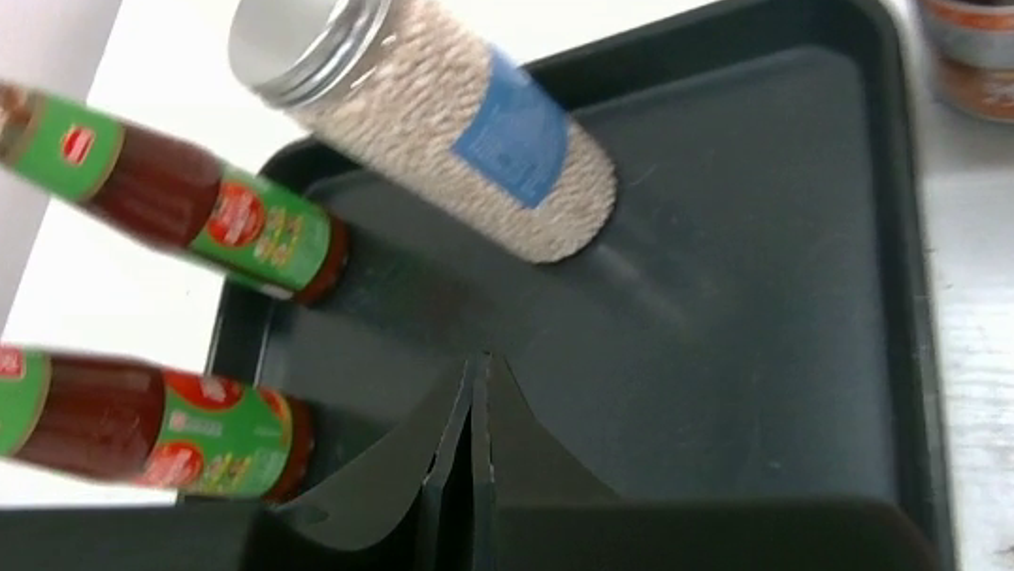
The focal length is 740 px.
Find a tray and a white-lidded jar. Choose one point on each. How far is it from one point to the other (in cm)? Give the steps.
Tray: pixel (730, 349), depth ~ 25.9 cm
White-lidded jar: pixel (340, 42), depth ~ 19.9 cm
Offset in the image plane ~ 15.1 cm
Depth offset = 25.9 - 19.9 = 6.0 cm
Straight-line distance = sqrt(offset in the image plane**2 + depth offset**2) = sqrt(15.1**2 + 6.0**2) = 16.2 cm
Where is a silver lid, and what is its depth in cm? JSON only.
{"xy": [315, 4], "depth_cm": 20.4}
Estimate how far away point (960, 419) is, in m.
0.21
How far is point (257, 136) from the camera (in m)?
0.49
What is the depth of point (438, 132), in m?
0.23
